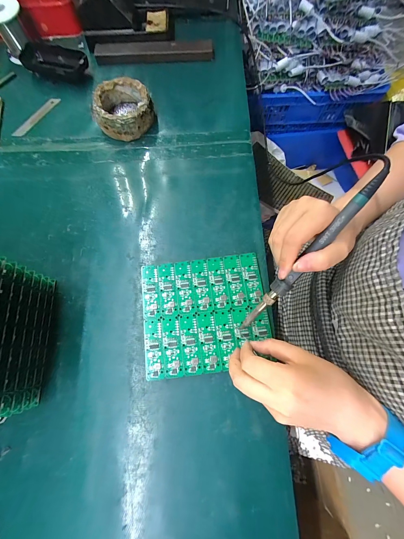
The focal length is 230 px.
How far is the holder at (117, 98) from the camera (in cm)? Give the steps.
Edge pixels: (123, 77), (123, 141)
True span ≈ 10.3 cm
Apparent span = 141 - 77 = 64 px
Distance = focal length · true span / apparent span = 230 · 10.3 / 64 = 37.0 cm
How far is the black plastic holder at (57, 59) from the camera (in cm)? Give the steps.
Edge pixels: (20, 52), (87, 69)
True span ≈ 12.0 cm
Apparent span = √((87 - 20)² + (69 - 52)²) = 69 px
Distance = focal length · true span / apparent span = 230 · 12.0 / 69 = 40.0 cm
